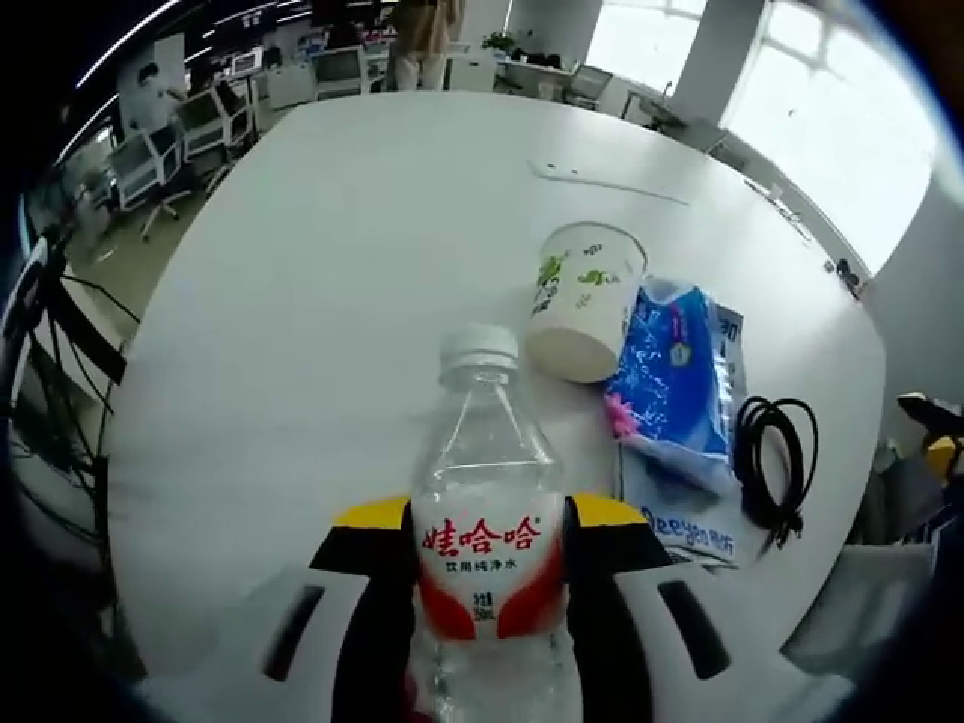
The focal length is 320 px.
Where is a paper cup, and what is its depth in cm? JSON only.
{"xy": [585, 300], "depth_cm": 15.1}
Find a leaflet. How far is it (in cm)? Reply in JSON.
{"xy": [686, 520], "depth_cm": 13.2}
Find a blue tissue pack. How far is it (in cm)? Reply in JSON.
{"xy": [671, 378], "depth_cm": 17.1}
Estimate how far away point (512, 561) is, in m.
0.077
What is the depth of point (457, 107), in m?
0.514
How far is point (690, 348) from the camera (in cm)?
17.6
